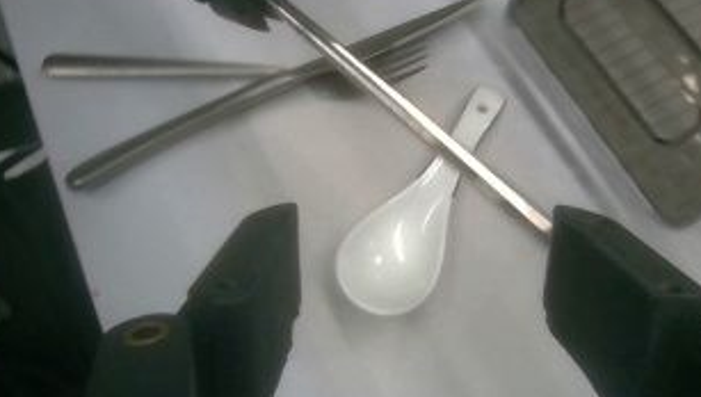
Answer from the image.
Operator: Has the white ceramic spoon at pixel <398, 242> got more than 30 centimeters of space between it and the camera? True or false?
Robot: false
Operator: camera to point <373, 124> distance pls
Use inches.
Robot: roughly 9.8 inches
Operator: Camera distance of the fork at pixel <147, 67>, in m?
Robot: roughly 0.259 meters
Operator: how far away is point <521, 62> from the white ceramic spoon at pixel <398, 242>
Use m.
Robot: roughly 0.125 meters
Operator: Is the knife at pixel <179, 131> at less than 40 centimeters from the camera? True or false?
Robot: true
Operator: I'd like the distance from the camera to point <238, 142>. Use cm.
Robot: roughly 24.6 centimeters
